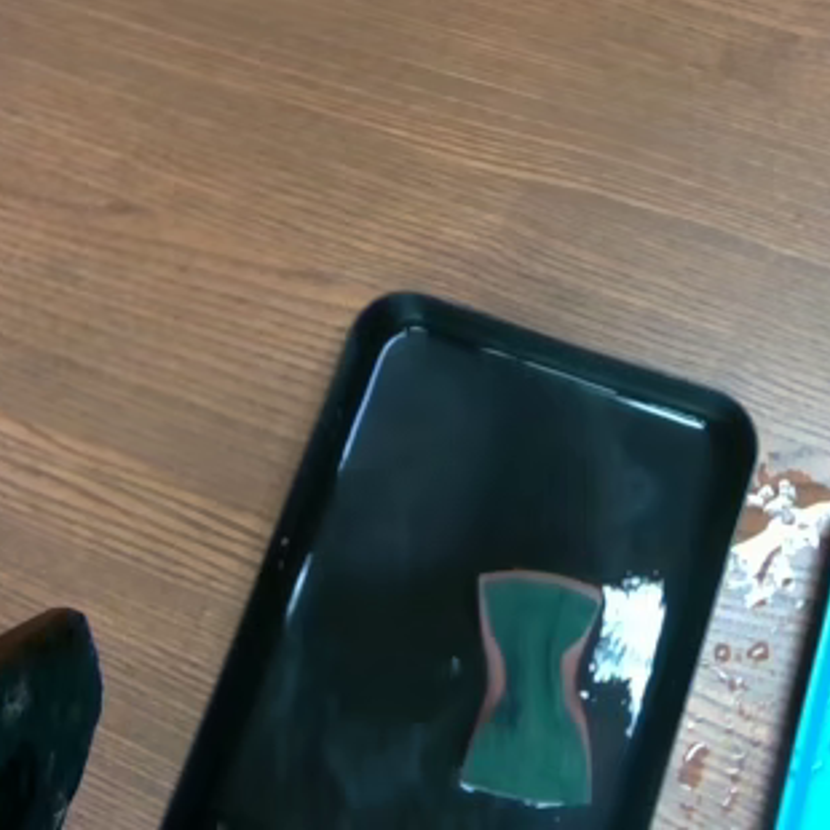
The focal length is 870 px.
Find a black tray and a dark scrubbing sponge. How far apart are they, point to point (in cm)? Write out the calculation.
Black tray: at (507, 453), depth ~ 41.6 cm
Dark scrubbing sponge: at (526, 764), depth ~ 38.5 cm
Offset in the image plane ~ 13.5 cm
Depth offset = 41.6 - 38.5 = 3.1 cm
Straight-line distance = sqrt(offset in the image plane**2 + depth offset**2) = sqrt(13.5**2 + 3.1**2) = 13.9 cm
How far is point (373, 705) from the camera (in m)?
0.391
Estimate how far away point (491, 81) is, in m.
0.464
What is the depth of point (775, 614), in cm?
40.1
